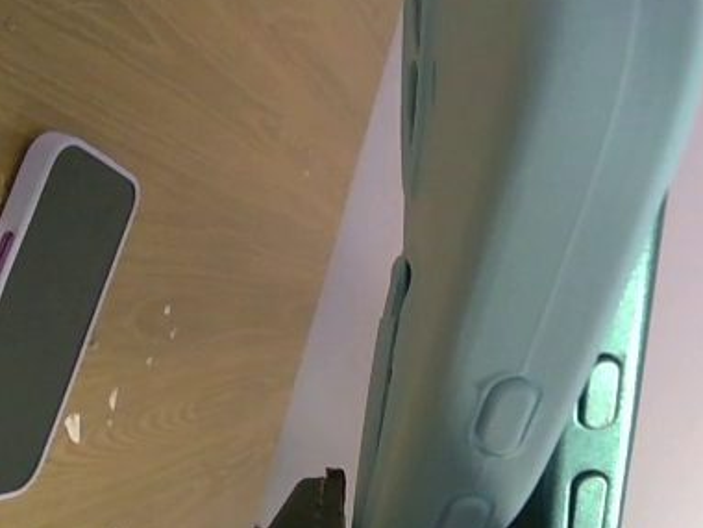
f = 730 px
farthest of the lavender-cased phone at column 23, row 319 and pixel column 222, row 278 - Pixel column 222, row 278
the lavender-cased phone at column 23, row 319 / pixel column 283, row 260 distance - 35.0cm
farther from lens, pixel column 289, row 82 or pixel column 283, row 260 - Pixel column 283, row 260
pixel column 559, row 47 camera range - 4.2cm
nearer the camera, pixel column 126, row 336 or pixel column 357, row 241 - Pixel column 126, row 336
